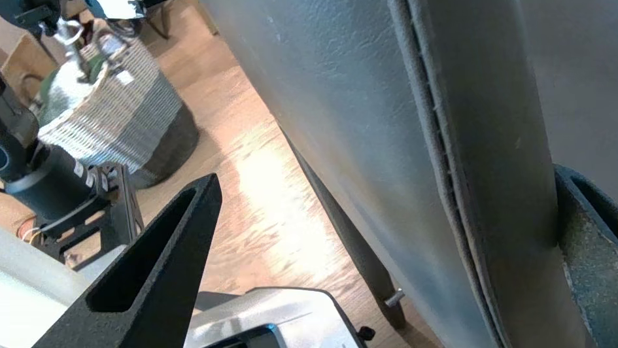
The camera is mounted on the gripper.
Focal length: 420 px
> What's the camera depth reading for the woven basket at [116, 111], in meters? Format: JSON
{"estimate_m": 1.237}
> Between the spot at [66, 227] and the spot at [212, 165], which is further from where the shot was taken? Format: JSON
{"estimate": "spot at [212, 165]"}
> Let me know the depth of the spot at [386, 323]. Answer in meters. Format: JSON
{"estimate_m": 0.803}
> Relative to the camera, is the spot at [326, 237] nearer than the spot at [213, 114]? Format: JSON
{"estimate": true}
